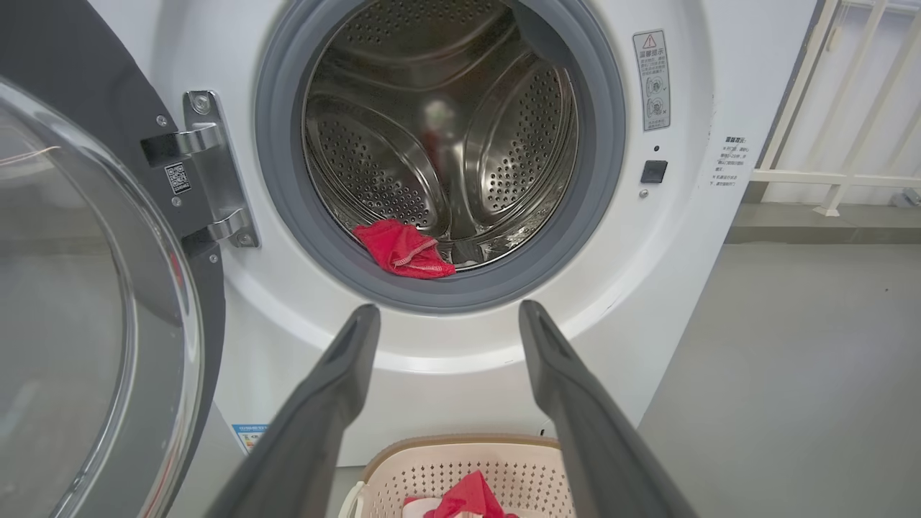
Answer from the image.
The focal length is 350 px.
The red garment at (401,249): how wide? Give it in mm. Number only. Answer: 69
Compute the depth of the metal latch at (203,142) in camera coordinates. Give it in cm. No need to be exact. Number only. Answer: 31
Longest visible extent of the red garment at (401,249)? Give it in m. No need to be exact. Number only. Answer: 0.14
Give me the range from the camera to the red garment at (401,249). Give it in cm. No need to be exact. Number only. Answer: 46
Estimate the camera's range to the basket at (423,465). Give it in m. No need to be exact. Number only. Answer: 0.52
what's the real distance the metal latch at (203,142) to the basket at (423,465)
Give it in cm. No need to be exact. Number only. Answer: 49
